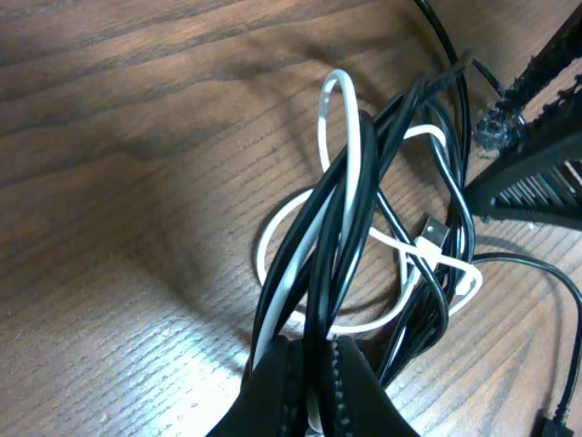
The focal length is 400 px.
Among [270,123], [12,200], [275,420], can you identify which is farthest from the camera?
[270,123]

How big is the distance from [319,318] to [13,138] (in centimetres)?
11.7

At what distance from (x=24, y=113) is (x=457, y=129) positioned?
0.185 m

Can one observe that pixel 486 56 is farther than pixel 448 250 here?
Yes

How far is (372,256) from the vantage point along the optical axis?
180 mm

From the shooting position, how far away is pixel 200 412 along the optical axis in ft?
0.494

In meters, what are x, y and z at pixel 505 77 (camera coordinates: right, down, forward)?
(0.122, -0.081, 0.217)

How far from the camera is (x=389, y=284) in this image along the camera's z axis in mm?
183

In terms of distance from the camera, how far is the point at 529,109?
0.225 meters

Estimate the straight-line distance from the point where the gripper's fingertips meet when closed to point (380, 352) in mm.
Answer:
96

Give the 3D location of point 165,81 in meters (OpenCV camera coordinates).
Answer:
(-0.047, -0.051, 0.151)

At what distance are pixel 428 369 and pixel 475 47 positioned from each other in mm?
173

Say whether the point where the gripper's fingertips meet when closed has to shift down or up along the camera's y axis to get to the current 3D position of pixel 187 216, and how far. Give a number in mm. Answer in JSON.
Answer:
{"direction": "up", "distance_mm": 34}

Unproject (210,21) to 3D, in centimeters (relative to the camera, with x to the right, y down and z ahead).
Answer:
(-3.2, -7.8, 15.8)

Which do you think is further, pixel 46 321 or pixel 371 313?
pixel 371 313

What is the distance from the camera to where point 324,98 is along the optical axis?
0.171m

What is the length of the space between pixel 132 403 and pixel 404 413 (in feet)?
0.395

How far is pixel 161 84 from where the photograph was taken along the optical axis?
0.151 m

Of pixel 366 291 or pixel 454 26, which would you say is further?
pixel 454 26

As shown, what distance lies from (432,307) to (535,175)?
0.073m

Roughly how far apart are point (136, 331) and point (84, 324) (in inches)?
0.67

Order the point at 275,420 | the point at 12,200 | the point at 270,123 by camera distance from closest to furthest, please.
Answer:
the point at 275,420 < the point at 12,200 < the point at 270,123

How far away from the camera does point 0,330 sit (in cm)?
13.0

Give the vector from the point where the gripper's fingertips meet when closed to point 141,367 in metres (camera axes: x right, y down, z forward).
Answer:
(-0.058, 0.020, 0.049)

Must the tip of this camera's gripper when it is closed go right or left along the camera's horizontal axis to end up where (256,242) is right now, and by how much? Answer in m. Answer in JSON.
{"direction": "left", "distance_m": 0.018}

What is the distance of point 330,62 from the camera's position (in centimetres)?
17.7

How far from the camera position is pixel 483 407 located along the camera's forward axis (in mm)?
201
